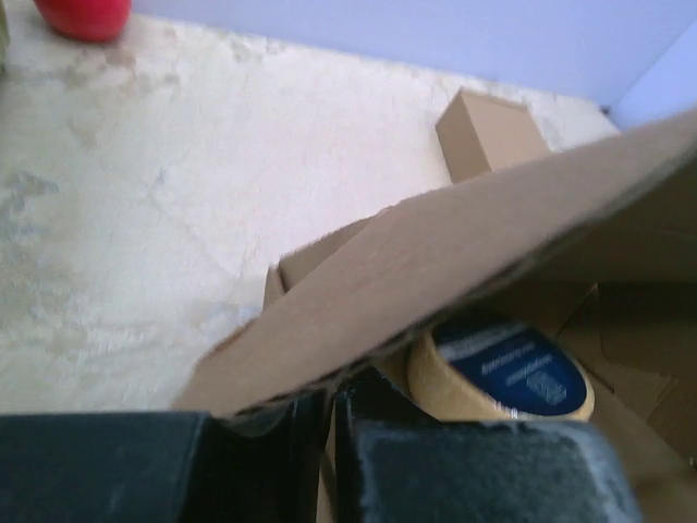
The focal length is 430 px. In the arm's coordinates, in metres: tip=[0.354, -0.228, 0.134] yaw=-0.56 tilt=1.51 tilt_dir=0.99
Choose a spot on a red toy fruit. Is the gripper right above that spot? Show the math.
Red toy fruit: pixel (90, 21)
Going straight down, the gripper lands at: (273, 437)
Error right in the image ≈ -0.199 m
Error up in the image ≈ 0.313 m
Image right, in the arm's axes = (cos(yaw), sin(yaw)) = (cos(-0.56), sin(-0.56)) = (0.847, -0.531)
Image up, in the arm's axes = (-sin(yaw), cos(yaw)) = (0.531, 0.847)
Move = error right · image right + error up · image up = -0.199 · (0.847, -0.531) + 0.313 · (0.531, 0.847) = (-0.002, 0.371) m
Goal = tip + move = (0.354, -0.228) + (-0.002, 0.371) = (0.352, 0.143) m
Length of the move = √((-0.002)² + 0.371²) = 0.371 m
Lined up (within 0.02 m)? 0.371 ≥ 0.02, so no
